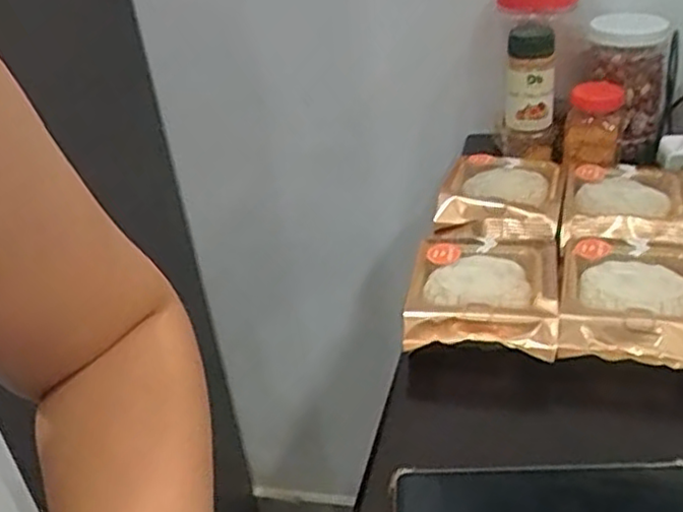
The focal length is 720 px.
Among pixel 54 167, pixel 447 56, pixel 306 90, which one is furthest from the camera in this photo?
pixel 306 90

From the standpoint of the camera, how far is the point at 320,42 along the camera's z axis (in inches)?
40.24

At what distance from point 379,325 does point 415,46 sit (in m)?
0.357

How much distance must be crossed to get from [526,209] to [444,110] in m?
0.295

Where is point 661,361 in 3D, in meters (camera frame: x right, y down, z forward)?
(0.191, 0.063, 0.419)

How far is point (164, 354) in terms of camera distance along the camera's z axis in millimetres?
358

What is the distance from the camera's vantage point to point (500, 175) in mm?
630

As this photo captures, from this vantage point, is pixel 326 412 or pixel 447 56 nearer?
pixel 447 56

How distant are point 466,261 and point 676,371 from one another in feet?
0.530

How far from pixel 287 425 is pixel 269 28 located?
0.608 m

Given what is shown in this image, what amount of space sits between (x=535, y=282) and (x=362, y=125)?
1.723 feet

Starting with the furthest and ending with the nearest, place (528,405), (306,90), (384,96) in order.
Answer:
1. (306,90)
2. (384,96)
3. (528,405)

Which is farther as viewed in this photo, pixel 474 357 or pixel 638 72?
pixel 638 72

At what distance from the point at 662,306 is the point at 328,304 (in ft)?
2.008

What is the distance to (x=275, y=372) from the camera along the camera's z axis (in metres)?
1.110

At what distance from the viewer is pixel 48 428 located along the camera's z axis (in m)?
0.333

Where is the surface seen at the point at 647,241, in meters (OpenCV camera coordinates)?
(0.219, -0.011, 0.502)

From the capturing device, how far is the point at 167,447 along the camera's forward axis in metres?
0.312

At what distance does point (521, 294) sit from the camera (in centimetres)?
47.2

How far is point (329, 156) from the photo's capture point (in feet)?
3.302

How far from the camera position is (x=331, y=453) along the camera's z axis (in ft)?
3.590

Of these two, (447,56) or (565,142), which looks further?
(447,56)

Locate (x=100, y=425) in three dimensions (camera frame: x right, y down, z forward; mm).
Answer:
(-105, 74, 319)
